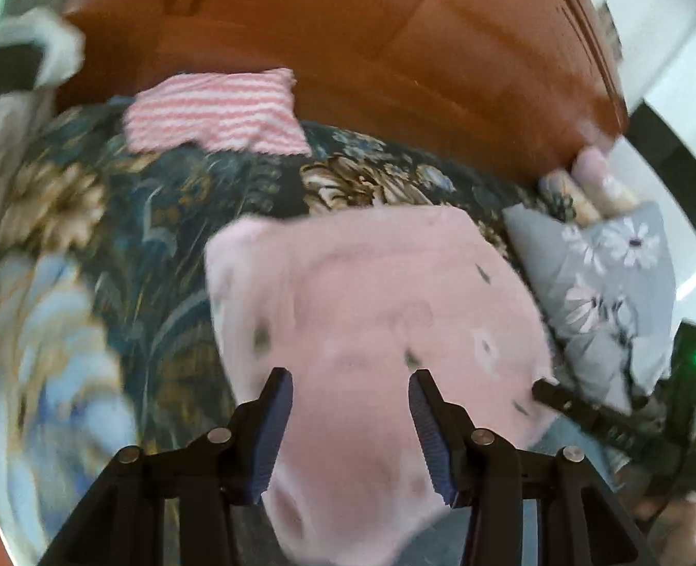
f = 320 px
[INFO] camera-to-dark floral bedspread seen at (151, 217) distance (metres): 0.23
[INFO] 3D distance between the wooden headboard seen at (342, 21) and the folded pink-and-white striped cloth seen at (218, 112) (metres): 0.21
[INFO] the folded pink-and-white striped cloth seen at (218, 112) depth (metres): 0.31
[INFO] the wooden headboard seen at (342, 21) camera range (metres): 0.33
[INFO] point (280, 52) range from camera (metres): 0.34
[INFO] point (454, 520) depth from viewpoint (metres): 0.21
